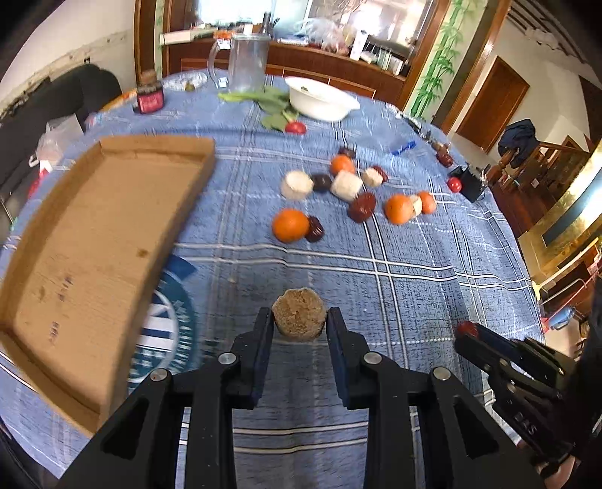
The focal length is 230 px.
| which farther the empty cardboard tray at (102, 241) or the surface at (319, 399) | The empty cardboard tray at (102, 241) |
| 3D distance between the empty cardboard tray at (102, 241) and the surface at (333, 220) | 25.3 cm |
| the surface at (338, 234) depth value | 24.1 cm |
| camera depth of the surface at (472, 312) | 22.1 cm |
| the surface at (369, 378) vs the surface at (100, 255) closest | The surface at (369, 378) |
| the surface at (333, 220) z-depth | 25.0 cm |
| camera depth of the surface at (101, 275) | 15.5 cm |
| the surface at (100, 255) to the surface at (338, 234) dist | 25.0 cm |
